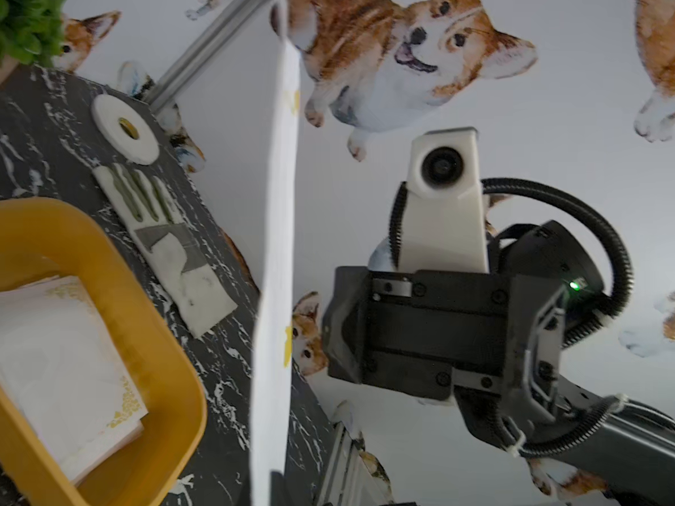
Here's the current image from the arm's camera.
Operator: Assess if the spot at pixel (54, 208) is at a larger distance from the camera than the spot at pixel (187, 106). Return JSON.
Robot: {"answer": false}
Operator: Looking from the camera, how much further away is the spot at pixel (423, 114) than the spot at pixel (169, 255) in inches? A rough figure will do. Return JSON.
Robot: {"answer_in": 7}
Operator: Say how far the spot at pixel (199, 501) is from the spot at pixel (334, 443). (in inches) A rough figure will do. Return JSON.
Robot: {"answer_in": 14}
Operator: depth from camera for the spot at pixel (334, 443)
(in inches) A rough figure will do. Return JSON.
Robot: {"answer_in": 27}
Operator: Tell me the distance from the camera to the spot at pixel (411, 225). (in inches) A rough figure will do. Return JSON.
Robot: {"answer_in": 9}
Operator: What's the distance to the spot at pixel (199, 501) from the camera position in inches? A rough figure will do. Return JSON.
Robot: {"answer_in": 14}
